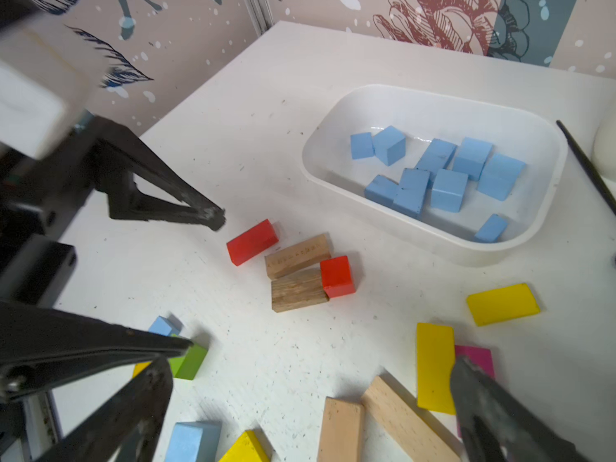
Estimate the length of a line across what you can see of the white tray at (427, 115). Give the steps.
Actual size ≈ 25.0 cm
Edge pixels: (325, 116), (547, 210)
Apparent size = √((547 - 325)² + (210 - 116)²) = 241 px
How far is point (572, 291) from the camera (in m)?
0.245
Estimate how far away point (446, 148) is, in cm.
34.0
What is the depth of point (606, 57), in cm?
36.5
